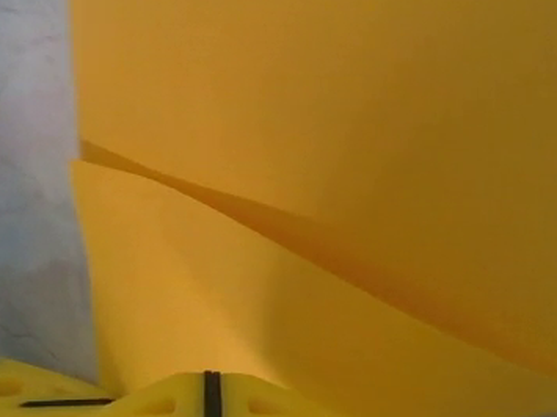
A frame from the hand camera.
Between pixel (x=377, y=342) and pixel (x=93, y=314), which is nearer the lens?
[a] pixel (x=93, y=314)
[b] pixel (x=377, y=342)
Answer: [b]
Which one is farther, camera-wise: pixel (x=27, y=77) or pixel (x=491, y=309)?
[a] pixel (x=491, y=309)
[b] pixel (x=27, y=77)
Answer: [b]
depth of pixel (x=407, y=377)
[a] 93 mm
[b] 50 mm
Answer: [a]
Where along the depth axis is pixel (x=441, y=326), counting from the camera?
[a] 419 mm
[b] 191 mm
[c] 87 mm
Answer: [c]
